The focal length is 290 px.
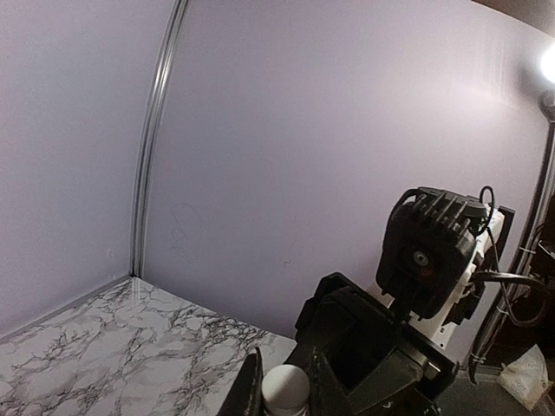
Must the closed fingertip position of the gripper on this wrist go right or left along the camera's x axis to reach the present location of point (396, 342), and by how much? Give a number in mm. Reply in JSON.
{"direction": "right", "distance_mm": 59}

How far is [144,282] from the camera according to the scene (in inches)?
29.82

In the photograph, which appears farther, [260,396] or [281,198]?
[281,198]

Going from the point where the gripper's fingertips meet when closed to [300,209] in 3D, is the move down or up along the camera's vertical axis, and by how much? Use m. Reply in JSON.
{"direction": "up", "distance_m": 0.064}

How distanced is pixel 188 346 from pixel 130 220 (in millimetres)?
414

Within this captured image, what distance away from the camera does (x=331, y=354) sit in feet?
0.447

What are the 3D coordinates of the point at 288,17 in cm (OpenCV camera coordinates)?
(1.3, -48.3, 61.1)

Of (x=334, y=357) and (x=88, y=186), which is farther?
(x=88, y=186)

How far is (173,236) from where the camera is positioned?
0.782m

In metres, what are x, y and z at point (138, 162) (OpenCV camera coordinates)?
(-0.406, -0.144, 0.746)

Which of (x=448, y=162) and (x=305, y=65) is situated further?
(x=305, y=65)

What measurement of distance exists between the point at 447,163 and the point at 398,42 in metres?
0.300

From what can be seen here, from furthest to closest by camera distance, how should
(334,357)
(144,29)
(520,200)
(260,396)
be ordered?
(144,29)
(520,200)
(334,357)
(260,396)

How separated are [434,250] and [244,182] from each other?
2.062 ft

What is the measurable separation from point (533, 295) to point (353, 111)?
0.651m

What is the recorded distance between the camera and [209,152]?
717 mm

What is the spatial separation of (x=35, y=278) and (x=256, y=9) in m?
0.831

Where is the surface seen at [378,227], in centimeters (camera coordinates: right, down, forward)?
(21.6, 3.1, 63.8)

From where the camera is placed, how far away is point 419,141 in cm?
58.6

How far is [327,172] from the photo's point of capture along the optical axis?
25.57 inches

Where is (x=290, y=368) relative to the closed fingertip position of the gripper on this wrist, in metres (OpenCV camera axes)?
(0.001, -0.008, -0.015)

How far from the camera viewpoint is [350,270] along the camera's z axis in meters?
0.670

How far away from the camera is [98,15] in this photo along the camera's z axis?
451 millimetres

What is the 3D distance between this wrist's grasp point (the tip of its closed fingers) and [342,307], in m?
0.067

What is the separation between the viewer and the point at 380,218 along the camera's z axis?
0.635 metres

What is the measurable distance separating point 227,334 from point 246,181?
369 millimetres

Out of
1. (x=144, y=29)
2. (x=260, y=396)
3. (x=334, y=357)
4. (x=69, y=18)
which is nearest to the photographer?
(x=260, y=396)
